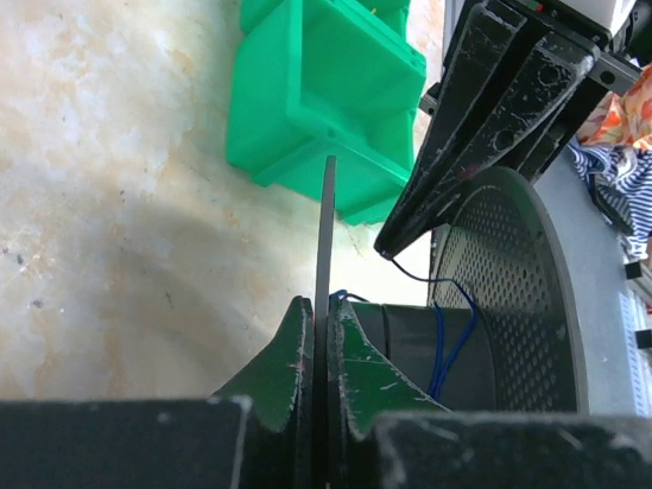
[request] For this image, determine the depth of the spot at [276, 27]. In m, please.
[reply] 0.332 metres.
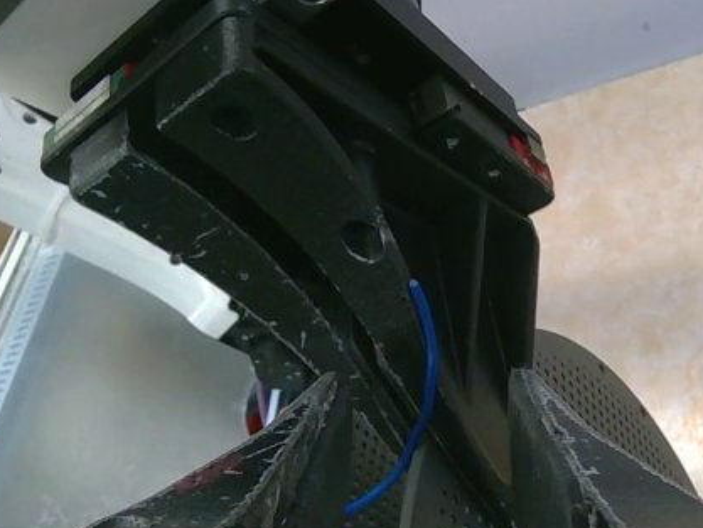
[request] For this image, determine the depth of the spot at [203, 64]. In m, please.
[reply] 0.126 metres.
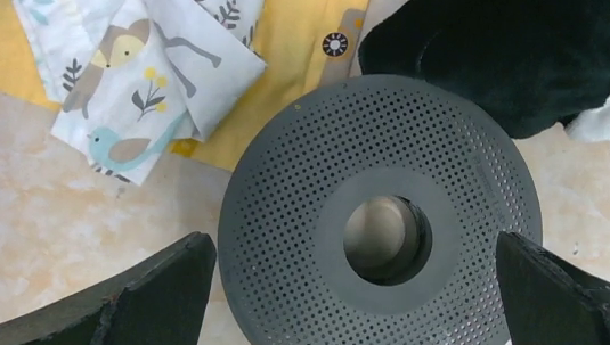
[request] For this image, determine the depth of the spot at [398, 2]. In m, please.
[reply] 0.362 metres.
